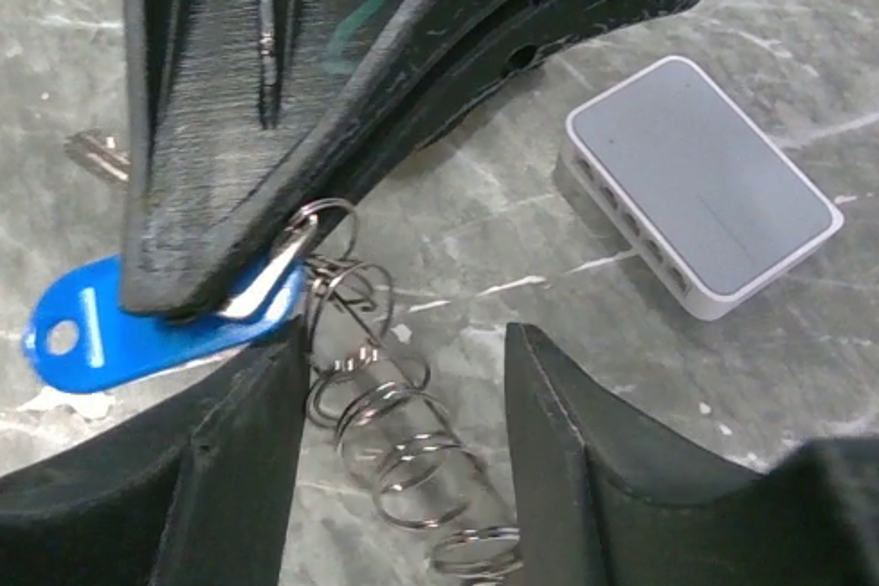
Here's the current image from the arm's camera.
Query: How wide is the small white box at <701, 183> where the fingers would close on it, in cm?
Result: approx. 7.3 centimeters
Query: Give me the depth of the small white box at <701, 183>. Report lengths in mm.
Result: approx. 319 millimeters
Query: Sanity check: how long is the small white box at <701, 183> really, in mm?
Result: approx. 105 millimeters
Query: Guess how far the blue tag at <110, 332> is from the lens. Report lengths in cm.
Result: approx. 12.6 centimeters
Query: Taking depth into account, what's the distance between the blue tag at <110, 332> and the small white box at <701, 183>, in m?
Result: approx. 0.255 meters
